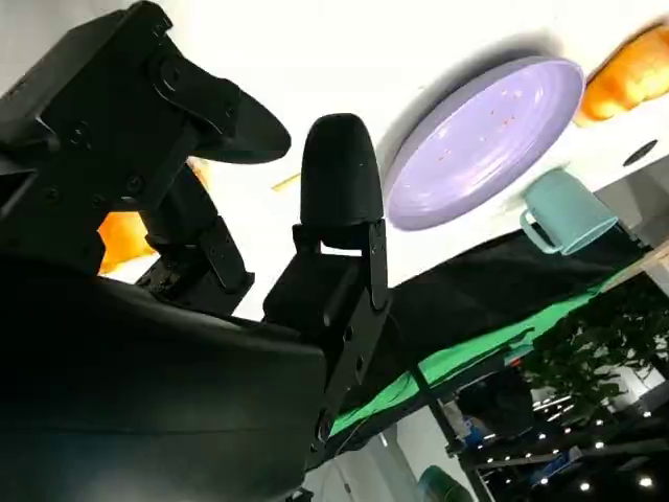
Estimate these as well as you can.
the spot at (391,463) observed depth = 1697 millimetres.
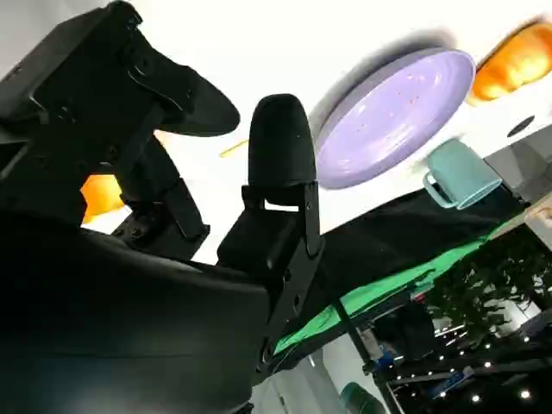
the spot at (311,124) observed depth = 321 millimetres.
